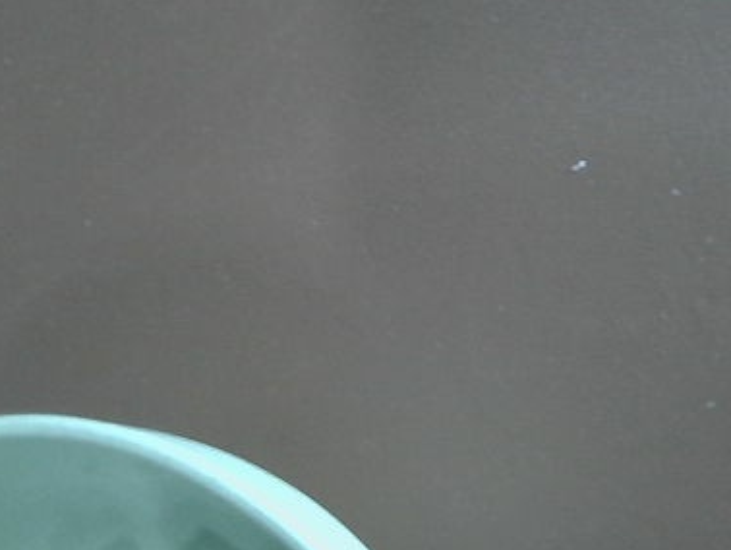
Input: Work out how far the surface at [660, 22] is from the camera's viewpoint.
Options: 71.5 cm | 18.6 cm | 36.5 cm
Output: 18.6 cm
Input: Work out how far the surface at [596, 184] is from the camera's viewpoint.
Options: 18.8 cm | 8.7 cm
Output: 18.8 cm
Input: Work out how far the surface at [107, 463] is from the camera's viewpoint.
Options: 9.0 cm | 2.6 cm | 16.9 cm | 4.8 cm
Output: 16.9 cm
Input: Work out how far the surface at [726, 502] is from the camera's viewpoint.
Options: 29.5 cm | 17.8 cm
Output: 17.8 cm
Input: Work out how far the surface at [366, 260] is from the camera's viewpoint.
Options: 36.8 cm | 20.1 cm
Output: 20.1 cm
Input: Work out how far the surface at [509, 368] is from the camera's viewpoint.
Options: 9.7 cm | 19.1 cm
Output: 19.1 cm
